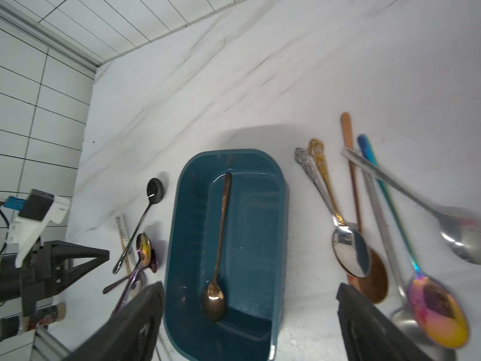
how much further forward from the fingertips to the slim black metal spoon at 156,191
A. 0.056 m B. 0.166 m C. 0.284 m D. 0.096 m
C.
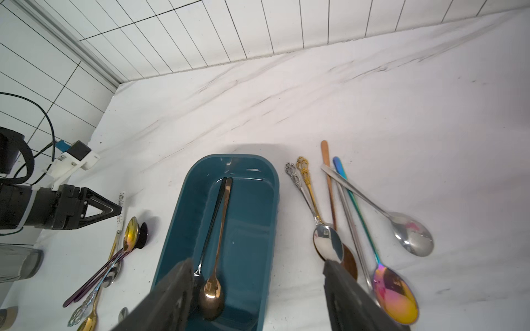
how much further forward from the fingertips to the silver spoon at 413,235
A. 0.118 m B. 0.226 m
A.
